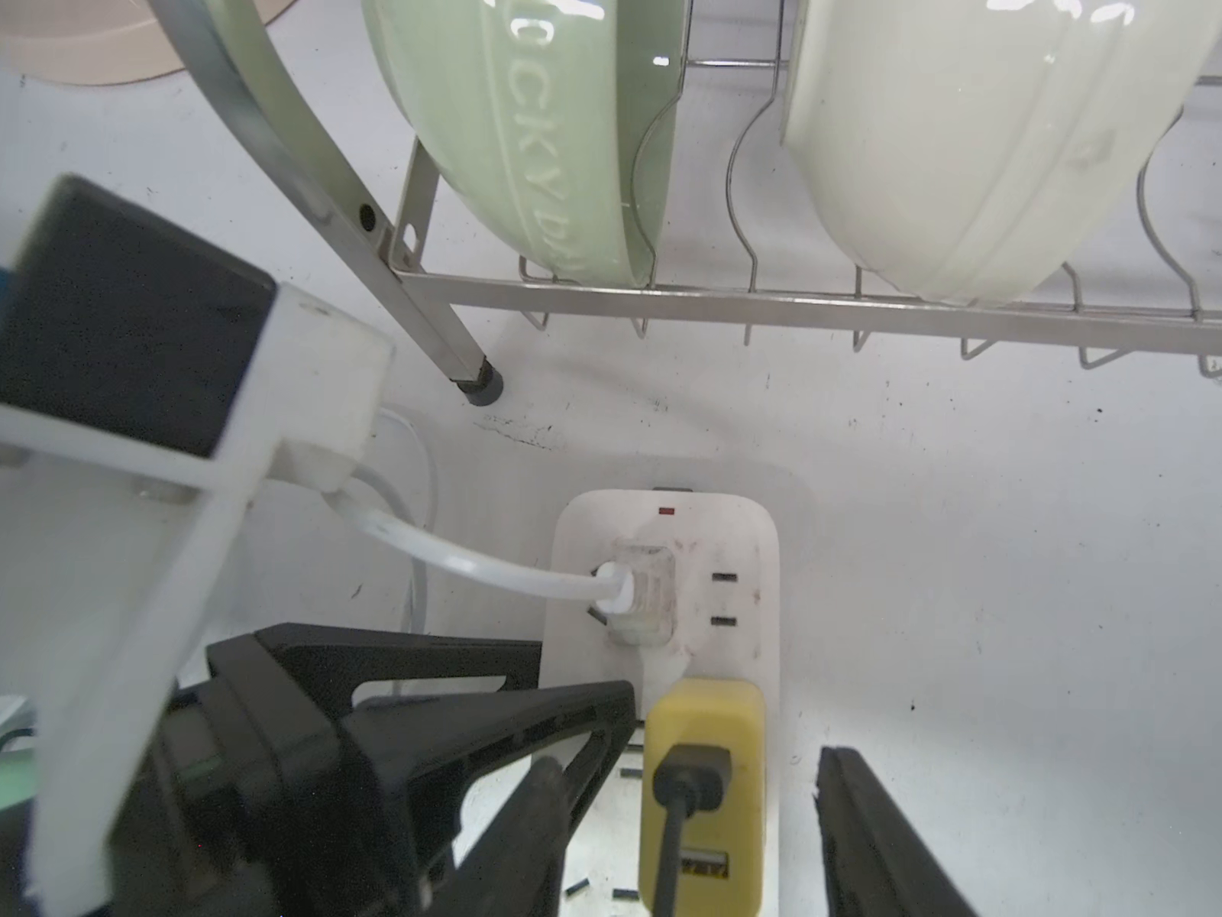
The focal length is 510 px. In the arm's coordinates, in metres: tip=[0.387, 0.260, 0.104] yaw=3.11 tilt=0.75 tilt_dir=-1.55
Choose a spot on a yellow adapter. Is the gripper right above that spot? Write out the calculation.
Yellow adapter: at (728, 719)
Where the gripper would land: (661, 731)
Error right in the image ≈ 0.016 m
Error up in the image ≈ 0.004 m
Image right, in the arm's axes = (cos(yaw), sin(yaw)) = (cos(3.11), sin(3.11)) = (-1.000, 0.032)
Image up, in the arm's axes = (-sin(yaw), cos(yaw)) = (-0.032, -1.000)
Move = error right × image right + error up × image up = 0.016 × (-1.000, 0.032) + 0.004 × (-0.032, -1.000) = (-0.016, -0.003) m
Target = tip + move = (0.387, 0.260) + (-0.016, -0.003) = (0.371, 0.257) m
Distance to move = √((-0.016)² + (-0.003)²) = 0.016 m
Lined up (within 0.02 m)? 0.016 < 0.02, so yes
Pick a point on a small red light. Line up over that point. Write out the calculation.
Small red light: at (666, 511)
Where the gripper would land: (661, 731)
Error right in the image ≈ 0.002 m
Error up in the image ≈ 0.061 m
Image right, in the arm's axes = (cos(yaw), sin(yaw)) = (cos(3.11), sin(3.11)) = (-1.000, 0.032)
Image up, in the arm's axes = (-sin(yaw), cos(yaw)) = (-0.032, -1.000)
Move = error right × image right + error up × image up = 0.002 × (-1.000, 0.032) + 0.061 × (-0.032, -1.000) = (-0.004, -0.061) m
Target = tip + move = (0.387, 0.260) + (-0.004, -0.061) = (0.383, 0.199) m
Distance to move = √((-0.004)² + (-0.061)²) = 0.061 m
Already lined up (within 0.02 m)? 0.061 ≥ 0.02, so no
